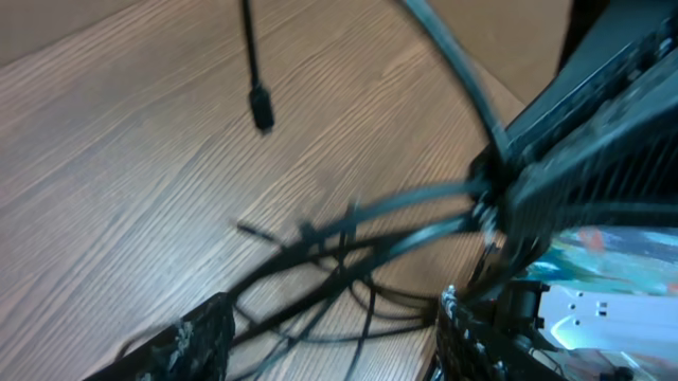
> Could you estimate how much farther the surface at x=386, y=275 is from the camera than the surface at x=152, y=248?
10 cm
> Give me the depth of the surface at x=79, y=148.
47 cm
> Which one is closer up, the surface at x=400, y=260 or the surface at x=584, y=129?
the surface at x=584, y=129
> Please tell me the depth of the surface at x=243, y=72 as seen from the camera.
60 cm
